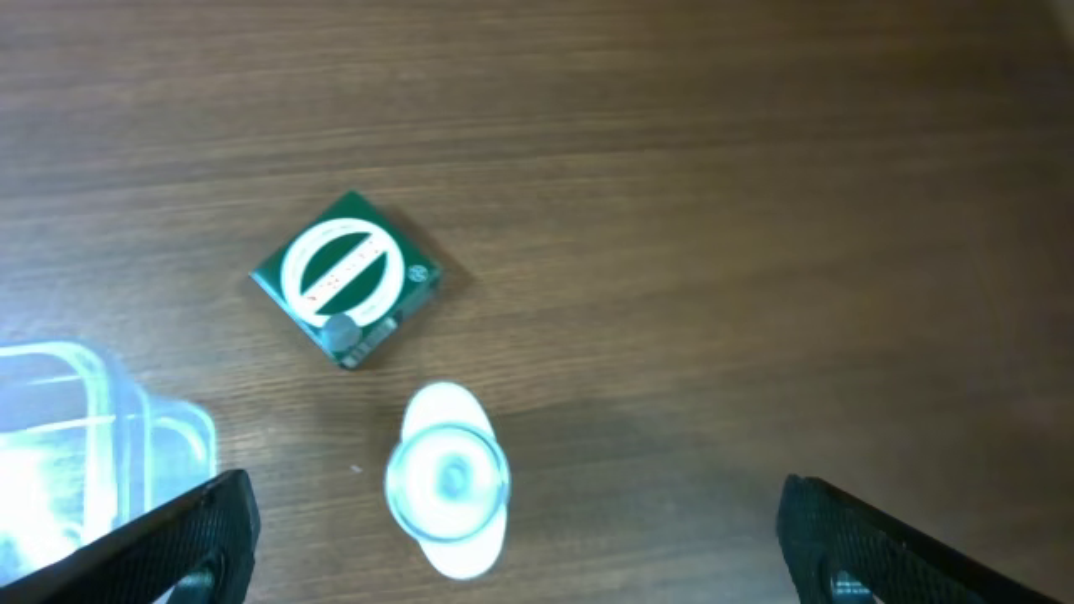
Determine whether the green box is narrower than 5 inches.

Yes.

